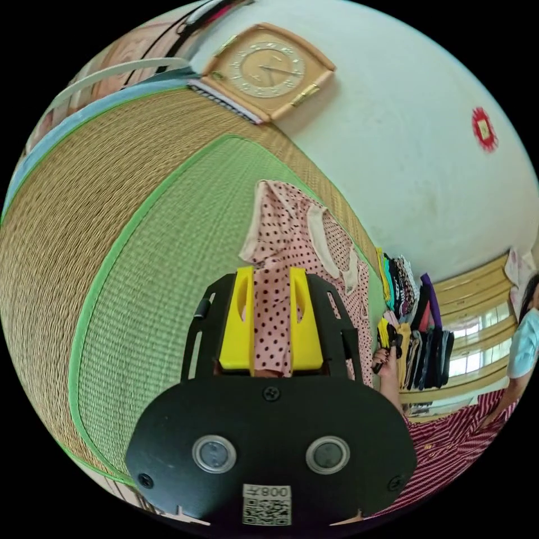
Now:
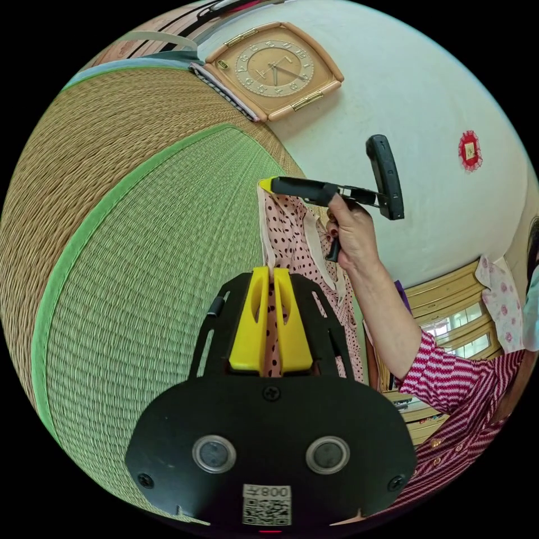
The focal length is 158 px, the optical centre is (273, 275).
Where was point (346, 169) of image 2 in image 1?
[359, 158]
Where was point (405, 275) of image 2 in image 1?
[434, 268]
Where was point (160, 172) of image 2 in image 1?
[166, 195]
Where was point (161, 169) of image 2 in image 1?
[167, 193]
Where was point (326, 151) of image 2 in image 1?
[335, 142]
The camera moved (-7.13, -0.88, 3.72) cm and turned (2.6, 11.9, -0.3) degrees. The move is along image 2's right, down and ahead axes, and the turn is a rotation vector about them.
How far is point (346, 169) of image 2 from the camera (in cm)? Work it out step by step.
In image 1: (359, 158)
Lens distortion: too large to triangulate
Estimated depth ≈ 59.5 cm
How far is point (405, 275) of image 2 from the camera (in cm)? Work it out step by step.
In image 1: (434, 268)
Lens distortion: too large to triangulate
Estimated depth ≈ 137.4 cm
